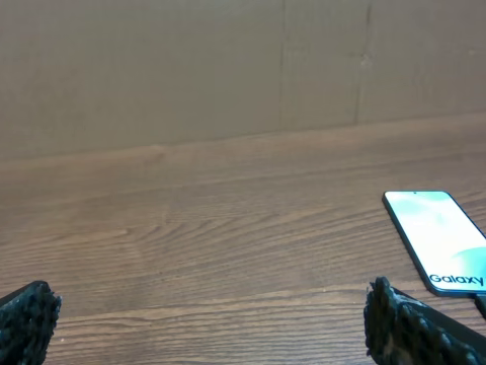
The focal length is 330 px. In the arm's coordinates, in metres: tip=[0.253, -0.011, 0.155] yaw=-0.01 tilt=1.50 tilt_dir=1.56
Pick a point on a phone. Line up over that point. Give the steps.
Phone: pixel (463, 268)
Going straight down, the gripper lands: below the image
Gap right in the image ≈ 0.222 m
Gap up in the image ≈ 0.159 m
Image right, in the arm's axes = (cos(yaw), sin(yaw)) = (cos(-0.01), sin(-0.01)) = (1.000, -0.010)
Image up, in the arm's axes = (-sin(yaw), cos(yaw)) = (0.010, 1.000)
Move = gap right × image right + gap up × image up = 0.222 × (1.000, -0.010) + 0.159 × (0.010, 1.000) = (0.224, 0.157) m
New position = tip + move = (0.253, -0.011) + (0.224, 0.157) = (0.477, 0.146) m
Distance to move = √(0.224² + 0.157²) = 0.274 m
Lined up to begin with (within 0.02 m)? 0.274 ≥ 0.02, so no
